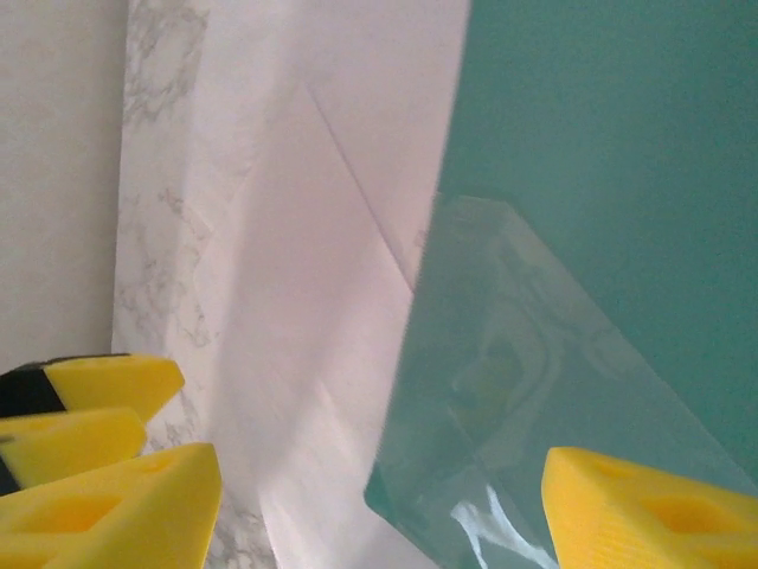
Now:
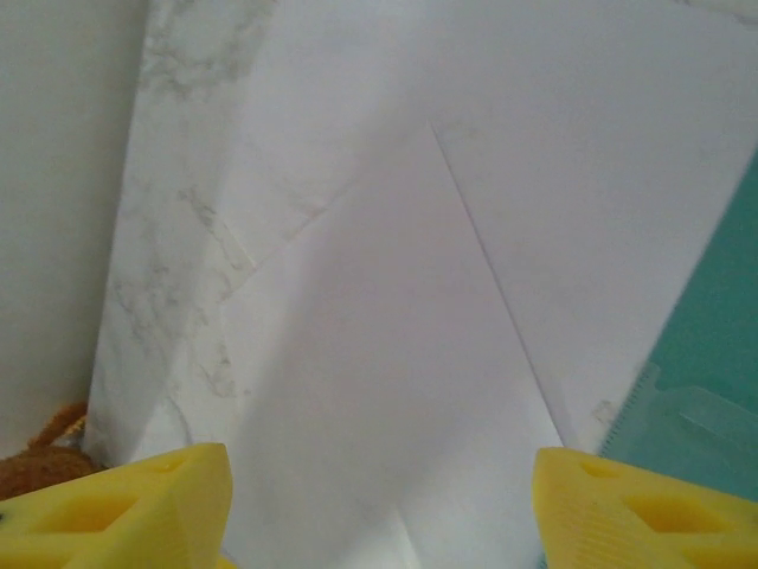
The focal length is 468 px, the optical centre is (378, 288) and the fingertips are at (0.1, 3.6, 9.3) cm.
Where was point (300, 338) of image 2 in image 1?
[246, 273]
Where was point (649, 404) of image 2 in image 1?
[440, 221]
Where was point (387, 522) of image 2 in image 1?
[313, 387]
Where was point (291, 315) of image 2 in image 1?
[239, 258]
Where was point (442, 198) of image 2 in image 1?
[317, 131]
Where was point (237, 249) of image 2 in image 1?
[200, 223]
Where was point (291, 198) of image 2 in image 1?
[229, 168]
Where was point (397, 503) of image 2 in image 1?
[318, 370]
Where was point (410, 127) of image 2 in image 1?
[293, 88]
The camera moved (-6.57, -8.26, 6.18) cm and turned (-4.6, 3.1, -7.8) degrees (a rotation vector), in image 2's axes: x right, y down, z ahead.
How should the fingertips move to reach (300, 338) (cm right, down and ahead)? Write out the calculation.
Match in image 1: (246, 273)
Lens distortion: small
With the camera's turn undone = (246, 273) rotated by (4.6, -3.1, 7.8) degrees = (223, 215)
Parallax in y = 215 - 338 = -123 px
Pixels from centre = 215 - 288 = -73 px
Depth = (focal length · move down - pixels from centre · move ahead) / parallax = (468 · (-8.26) - (-73) · 6.18) / (-123) = (-3865.68 - (-451.14)) / (-123) = -3414.54 / (-123) = 27.8 cm
Right of the camera = (x - centre x) · depth / focal length = (300 - 378) · 27.8 / 468 = -4.6 cm
Down from the camera = (y - centre y) · depth / focal length = (338 - 288) · 27.8 / 468 = 3.0 cm
From the fingertips = (right, down, depth) - fingertips = (-4.6, 3.0, 27.8) - (0.1, 3.6, 9.3) = (-4.7, -0.6, 18.5) cm
Is that point where the fingertips would close? no
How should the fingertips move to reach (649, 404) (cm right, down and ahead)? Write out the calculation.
Match in image 1: (440, 221)
Lens distortion: small
With the camera's turn undone = (440, 221) rotated by (4.6, -3.1, 7.8) degrees = (426, 190)
Parallax in x = 426 - 649 = -223 px
Pixels from centre = 426 - 378 = 48 px
Depth = (focal length · move right - pixels from centre · move ahead) / parallax = (468 · (-6.57) - 48 · 6.18) / (-223) = (-3074.76 - 296.64) / (-223) = -3371.4 / (-223) = 15.1 cm
Right of the camera = (x - centre x) · depth / focal length = (649 - 378) · 15.1 / 468 = 8.7 cm
Down from the camera = (y - centre y) · depth / focal length = (404 - 288) · 15.1 / 468 = 3.7 cm
From the fingertips = (right, down, depth) - fingertips = (8.7, 3.7, 15.1) - (0.1, 3.6, 9.3) = (8.6, 0.1, 5.8) cm
Is that point where the fingertips would close? no
